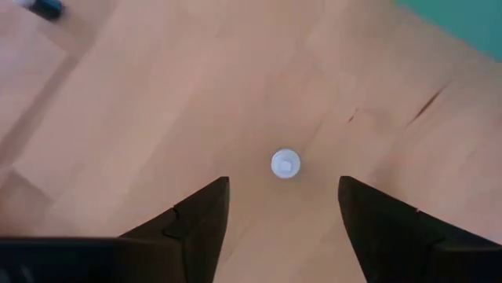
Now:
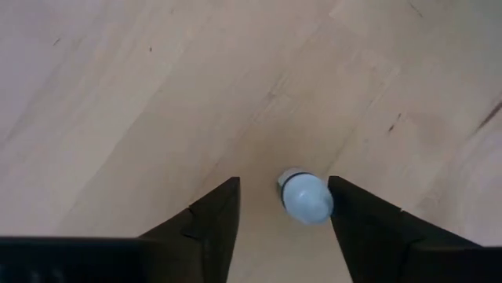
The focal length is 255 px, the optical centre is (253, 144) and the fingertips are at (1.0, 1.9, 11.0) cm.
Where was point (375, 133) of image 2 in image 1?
[338, 123]
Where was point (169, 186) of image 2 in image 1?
[195, 166]
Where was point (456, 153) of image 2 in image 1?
[399, 136]
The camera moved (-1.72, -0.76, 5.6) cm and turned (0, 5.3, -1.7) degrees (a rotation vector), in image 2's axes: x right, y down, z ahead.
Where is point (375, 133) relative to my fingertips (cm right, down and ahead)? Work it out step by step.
In image 1: (338, 123)
Lens distortion: small
Corrected for the turn = (338, 123) rotated by (0, -5.3, 1.7) degrees = (313, 126)
Disparity in x = 313 - 375 = -62 px
Pixels from centre = 313 - 253 = 60 px
Depth = (focal length * move right - pixels from centre * move ahead) / disparity = (255 * (-1.72) - 60 * 5.6) / (-62) = (-438.6 - 336) / (-62) = -774.6 / (-62) = 12.5 cm
Right of the camera = (x - centre x) * depth / focal length = (375 - 253) * 12.5 / 255 = 6.0 cm
Down from the camera = (y - centre y) * depth / focal length = (133 - 144) * 12.5 / 255 = -0.5 cm
From the fingertips = (right, down, depth) - fingertips = (6.0, -0.5, 12.5) - (1.0, 1.9, 11.0) = (5.0, -2.4, 1.5) cm
Between the fingers? no
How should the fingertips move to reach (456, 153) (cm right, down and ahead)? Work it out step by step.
In image 1: (399, 136)
Lens distortion: small
Corrected for the turn = (399, 136) rotated by (0, -5.3, 1.7) degrees = (369, 140)
Disparity in x = 369 - 456 = -87 px
Pixels from centre = 369 - 253 = 116 px
Depth = (focal length * move right - pixels from centre * move ahead) / disparity = (255 * (-1.72) - 116 * 5.6) / (-87) = (-438.6 - 649.6) / (-87) = -1088.2 / (-87) = 12.5 cm
Right of the camera ~ 10.1 cm
Down from the camera ~ 0.5 cm
From the fingertips = (right, down, depth) - fingertips = (10.1, 0.5, 12.5) - (1.0, 1.9, 11.0) = (9.1, -1.4, 1.5) cm
Between the fingers? no
